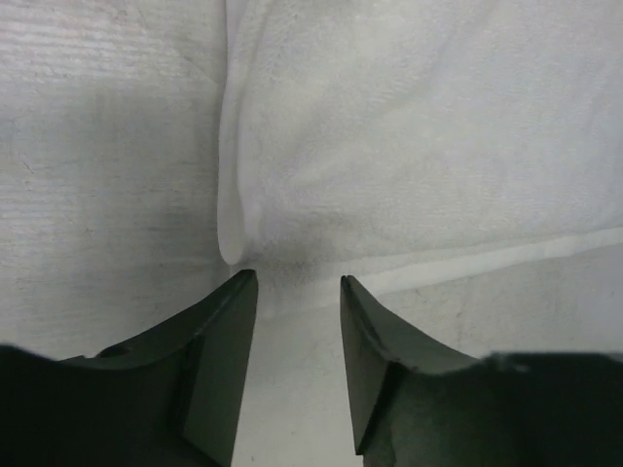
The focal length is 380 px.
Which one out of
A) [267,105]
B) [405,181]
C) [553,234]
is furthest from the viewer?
[553,234]

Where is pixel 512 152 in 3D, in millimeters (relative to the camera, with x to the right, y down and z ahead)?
(110, -46, 206)

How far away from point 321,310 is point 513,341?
18.0 cm

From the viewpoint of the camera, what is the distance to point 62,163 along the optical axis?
0.129 meters

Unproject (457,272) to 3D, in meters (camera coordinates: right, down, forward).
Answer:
(0.089, 0.021, 0.230)

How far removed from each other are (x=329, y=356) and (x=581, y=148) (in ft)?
0.640

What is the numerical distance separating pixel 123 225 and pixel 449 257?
16.8cm

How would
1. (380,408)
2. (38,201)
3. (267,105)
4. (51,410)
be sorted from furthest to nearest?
(267,105) > (38,201) > (380,408) > (51,410)

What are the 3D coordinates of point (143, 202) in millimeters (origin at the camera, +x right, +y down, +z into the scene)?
(-63, -13, 144)

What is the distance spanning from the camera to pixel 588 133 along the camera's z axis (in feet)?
0.750

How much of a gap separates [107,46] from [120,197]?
0.167 feet

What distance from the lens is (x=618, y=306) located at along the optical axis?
35.1 cm

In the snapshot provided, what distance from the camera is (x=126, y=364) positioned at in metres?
0.061

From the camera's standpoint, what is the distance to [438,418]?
0.043 m

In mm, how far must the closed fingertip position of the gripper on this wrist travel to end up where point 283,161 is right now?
48

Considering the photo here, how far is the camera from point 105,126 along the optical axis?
0.431 feet

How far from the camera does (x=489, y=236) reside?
21.9 centimetres

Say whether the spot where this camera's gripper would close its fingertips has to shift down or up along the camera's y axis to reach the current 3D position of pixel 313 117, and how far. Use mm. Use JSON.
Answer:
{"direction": "up", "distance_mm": 65}

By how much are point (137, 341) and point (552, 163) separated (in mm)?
234

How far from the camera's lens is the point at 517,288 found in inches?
10.65

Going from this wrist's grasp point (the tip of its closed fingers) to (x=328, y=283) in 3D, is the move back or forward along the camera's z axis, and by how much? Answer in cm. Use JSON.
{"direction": "forward", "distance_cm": 4.4}

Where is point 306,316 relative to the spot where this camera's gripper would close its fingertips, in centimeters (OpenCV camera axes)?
(0.3, 2.3, 4.5)

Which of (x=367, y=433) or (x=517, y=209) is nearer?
(x=367, y=433)

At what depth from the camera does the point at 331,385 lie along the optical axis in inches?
8.56

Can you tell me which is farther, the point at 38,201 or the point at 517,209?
the point at 517,209

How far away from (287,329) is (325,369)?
0.129ft

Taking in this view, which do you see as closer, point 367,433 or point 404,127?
point 367,433
